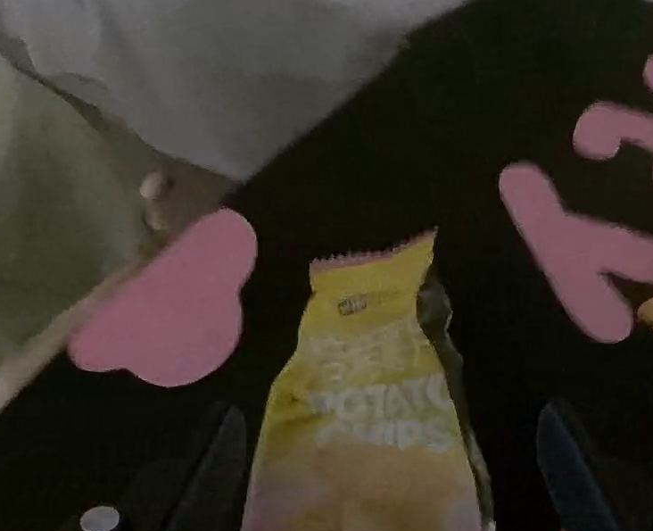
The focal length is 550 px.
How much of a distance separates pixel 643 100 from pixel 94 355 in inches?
9.53

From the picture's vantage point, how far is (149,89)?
2.050 feet

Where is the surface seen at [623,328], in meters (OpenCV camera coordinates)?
(0.089, 0.019, 0.150)

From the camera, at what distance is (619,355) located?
14.5 centimetres

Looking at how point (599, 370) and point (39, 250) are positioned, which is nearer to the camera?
point (599, 370)

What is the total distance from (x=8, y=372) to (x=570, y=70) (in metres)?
0.27

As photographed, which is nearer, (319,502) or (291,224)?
(319,502)

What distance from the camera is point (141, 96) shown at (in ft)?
2.14

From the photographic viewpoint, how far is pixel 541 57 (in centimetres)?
23.1

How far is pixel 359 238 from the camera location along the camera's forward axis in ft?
0.59

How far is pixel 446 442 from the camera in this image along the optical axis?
0.12 m

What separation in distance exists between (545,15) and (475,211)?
0.15m

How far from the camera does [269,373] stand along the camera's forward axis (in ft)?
0.52

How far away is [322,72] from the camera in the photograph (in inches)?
16.98

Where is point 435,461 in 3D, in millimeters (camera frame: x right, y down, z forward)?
(24, 45, 120)

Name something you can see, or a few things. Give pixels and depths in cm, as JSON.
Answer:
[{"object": "chip packet", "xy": [373, 493], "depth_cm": 12.0}, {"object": "table", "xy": [478, 90], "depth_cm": 22.0}]

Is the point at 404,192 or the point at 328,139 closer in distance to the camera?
the point at 404,192

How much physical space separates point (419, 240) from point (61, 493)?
0.454 ft
